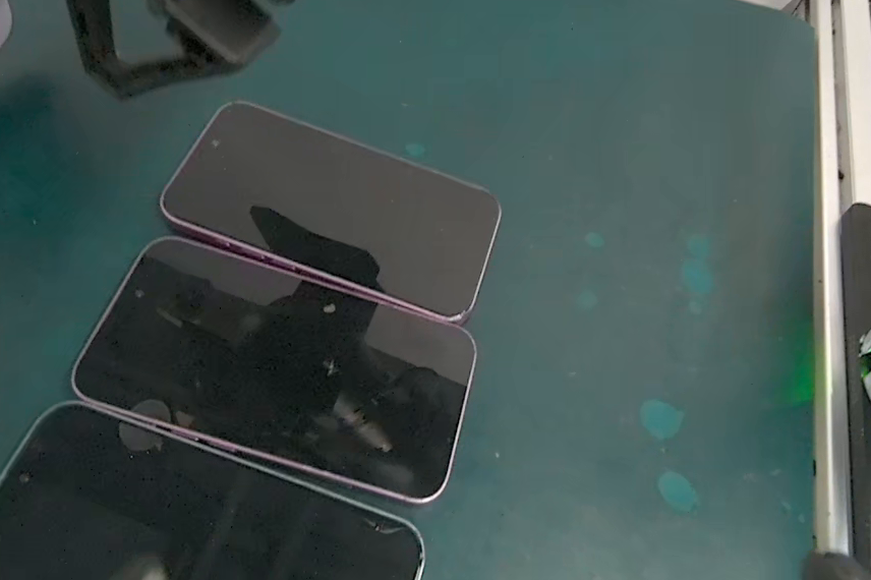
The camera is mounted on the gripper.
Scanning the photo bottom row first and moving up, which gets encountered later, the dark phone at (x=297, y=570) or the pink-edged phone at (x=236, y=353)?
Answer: the pink-edged phone
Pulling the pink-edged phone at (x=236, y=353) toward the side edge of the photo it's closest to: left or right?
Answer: left
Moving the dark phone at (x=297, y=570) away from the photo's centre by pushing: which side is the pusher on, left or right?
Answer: right
